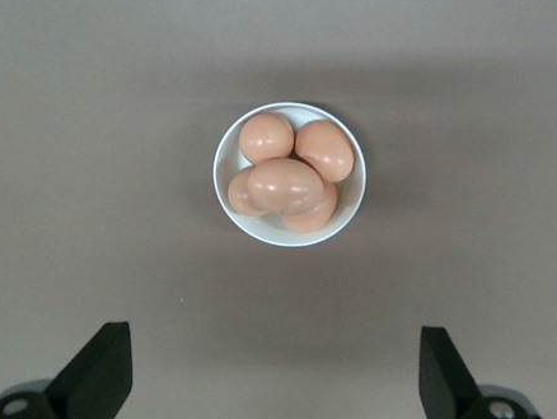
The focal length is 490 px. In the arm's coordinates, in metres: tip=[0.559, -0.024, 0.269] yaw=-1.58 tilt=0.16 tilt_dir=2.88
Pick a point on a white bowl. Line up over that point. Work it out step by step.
White bowl: pixel (267, 229)
Where the gripper would land: (306, 159)
Offset right in the picture ≈ -0.033 m
Offset up in the picture ≈ -0.065 m
Picture right, in the arm's axes = (cos(yaw), sin(yaw)) = (cos(-1.58), sin(-1.58)) = (-0.009, -1.000)
Picture up, in the arm's axes = (-sin(yaw), cos(yaw)) = (1.000, -0.009)
Move = offset right × picture right + offset up × picture up = -0.033 × (-0.009, -1.000) + (-0.065) × (1.000, -0.009) = (-0.065, 0.034) m
New position = tip + move = (0.559, -0.024) + (-0.065, 0.034) = (0.494, 0.010) m
Distance to move = √((-0.065)² + 0.034²) = 0.073 m
Lined up already (within 0.02 m)? 0.073 ≥ 0.02, so no
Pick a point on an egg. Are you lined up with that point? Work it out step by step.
Egg: pixel (281, 185)
Where the gripper would land: (306, 159)
Offset right in the picture ≈ -0.018 m
Offset up in the picture ≈ -0.013 m
Picture right, in the arm's axes = (cos(yaw), sin(yaw)) = (cos(-1.58), sin(-1.58)) = (-0.009, -1.000)
Picture up, in the arm's axes = (-sin(yaw), cos(yaw)) = (1.000, -0.009)
Move = offset right × picture right + offset up × picture up = -0.018 × (-0.009, -1.000) + (-0.013) × (1.000, -0.009) = (-0.013, 0.018) m
New position = tip + move = (0.559, -0.024) + (-0.013, 0.018) = (0.546, -0.006) m
Distance to move = √((-0.013)² + 0.018²) = 0.022 m
Lined up (within 0.02 m)? 0.022 ≥ 0.02, so no
